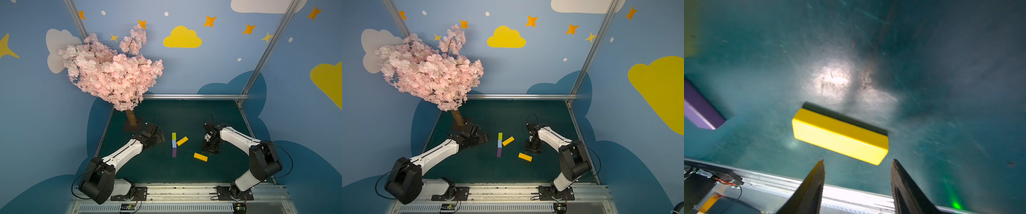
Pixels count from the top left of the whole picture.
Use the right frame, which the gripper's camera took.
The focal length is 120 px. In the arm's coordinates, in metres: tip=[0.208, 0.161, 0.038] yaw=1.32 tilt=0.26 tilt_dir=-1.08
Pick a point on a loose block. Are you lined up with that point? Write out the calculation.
Loose block: at (839, 136)
Where the gripper would land: (859, 148)
Offset right in the picture ≈ -0.018 m
Offset up in the picture ≈ 0.011 m
Picture right, in the arm's axes = (cos(yaw), sin(yaw)) = (cos(1.32), sin(1.32)) = (0.248, 0.969)
Picture up, in the arm's axes = (-sin(yaw), cos(yaw)) = (-0.969, 0.248)
Move = offset right × picture right + offset up × picture up = -0.018 × (0.248, 0.969) + 0.011 × (-0.969, 0.248) = (-0.015, -0.015) m
Target = tip + move = (0.208, 0.161) + (-0.015, -0.015) = (0.193, 0.146) m
Distance to move = √((-0.015)² + (-0.015)²) = 0.021 m
Lined up (within 0.02 m)? 0.021 ≥ 0.02, so no
